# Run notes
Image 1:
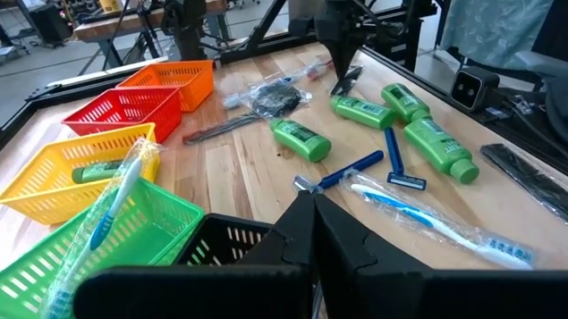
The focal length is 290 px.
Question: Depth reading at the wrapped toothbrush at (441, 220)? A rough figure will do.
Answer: 27 cm

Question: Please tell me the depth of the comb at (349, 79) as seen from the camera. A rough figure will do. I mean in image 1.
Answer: 54 cm

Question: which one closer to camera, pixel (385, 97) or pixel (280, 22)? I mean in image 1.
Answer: Pixel (385, 97)

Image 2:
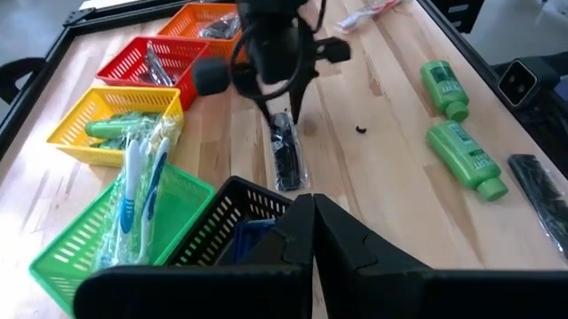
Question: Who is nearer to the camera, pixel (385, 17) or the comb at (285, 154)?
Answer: The comb at (285, 154)

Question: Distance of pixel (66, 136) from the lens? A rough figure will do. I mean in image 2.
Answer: 40 cm

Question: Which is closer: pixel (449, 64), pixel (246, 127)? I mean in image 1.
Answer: Pixel (246, 127)

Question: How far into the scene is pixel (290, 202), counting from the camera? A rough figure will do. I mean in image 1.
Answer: 33 cm

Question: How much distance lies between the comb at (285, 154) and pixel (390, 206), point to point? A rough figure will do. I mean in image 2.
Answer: 14 cm

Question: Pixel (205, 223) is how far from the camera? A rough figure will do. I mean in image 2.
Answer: 28 cm

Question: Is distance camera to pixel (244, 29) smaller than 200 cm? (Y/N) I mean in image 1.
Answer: N

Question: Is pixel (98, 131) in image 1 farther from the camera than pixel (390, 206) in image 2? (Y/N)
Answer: Y

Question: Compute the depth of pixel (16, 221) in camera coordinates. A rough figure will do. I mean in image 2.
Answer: 38 cm

